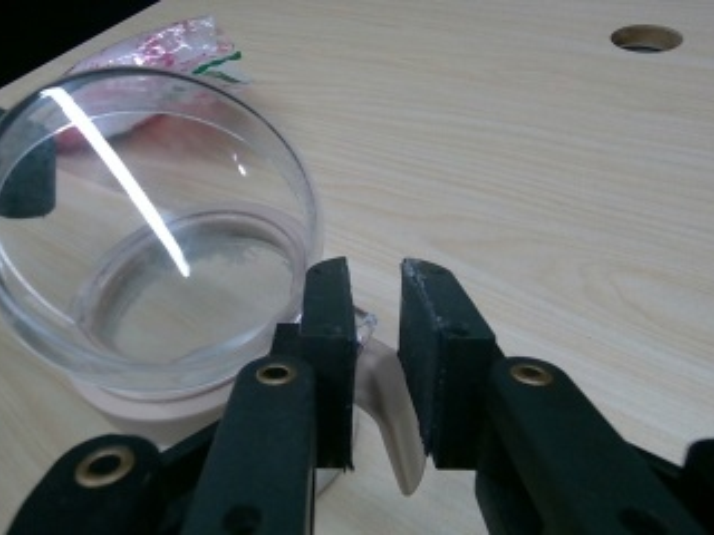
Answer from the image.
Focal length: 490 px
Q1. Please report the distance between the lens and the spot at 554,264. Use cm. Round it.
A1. 25

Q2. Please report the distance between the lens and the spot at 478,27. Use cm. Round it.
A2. 44

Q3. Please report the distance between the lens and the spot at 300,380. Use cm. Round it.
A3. 7

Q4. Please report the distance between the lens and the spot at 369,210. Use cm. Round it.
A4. 29

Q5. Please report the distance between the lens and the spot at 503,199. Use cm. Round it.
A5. 29

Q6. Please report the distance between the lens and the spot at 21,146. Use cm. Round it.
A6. 11

